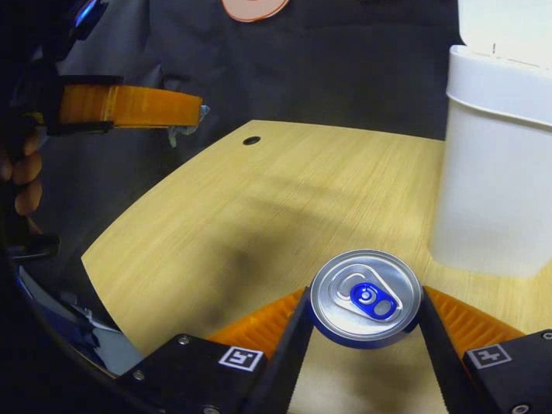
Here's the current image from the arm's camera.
In this image, the depth of the pop can at column 366, row 296 is roughly 12 cm.
The depth at pixel column 379, row 320 is 11 cm.
The estimated depth of pixel column 405, row 105 from the camera is 44 cm.
Pixel column 401, row 11 sits 26 cm from the camera.
The distance from the camera to pixel column 249, row 157 comes out to 60 cm.
Relative to the camera, pixel column 236, row 335 sits at a depth of 10 cm.
The camera sees pixel column 260, row 356 at a depth of 8 cm.
